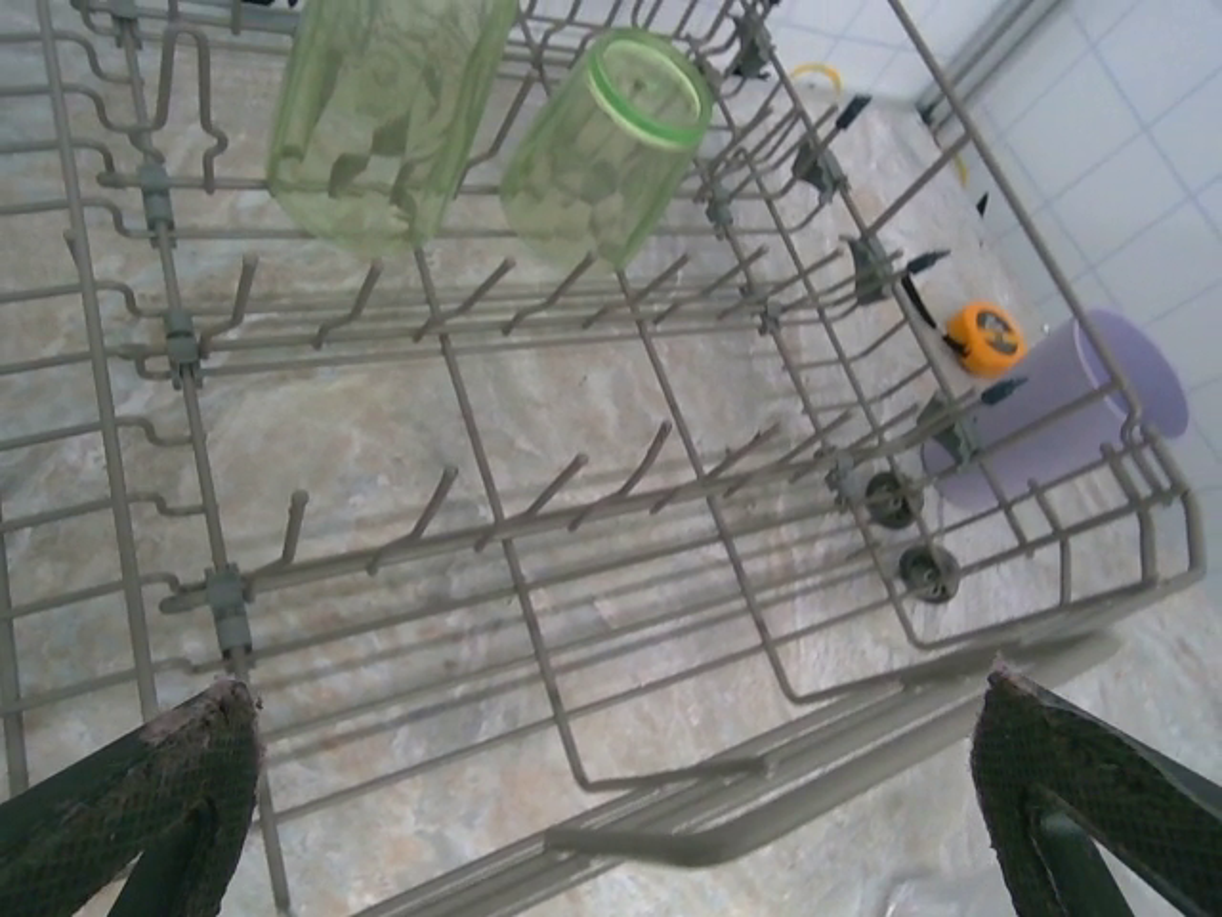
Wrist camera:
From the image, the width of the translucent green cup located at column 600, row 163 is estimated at 7cm.
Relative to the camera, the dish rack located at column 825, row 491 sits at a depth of 45cm.
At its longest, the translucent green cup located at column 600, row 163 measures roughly 11cm.
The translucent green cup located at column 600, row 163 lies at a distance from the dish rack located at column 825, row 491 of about 23cm.
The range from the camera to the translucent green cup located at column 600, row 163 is 33cm.
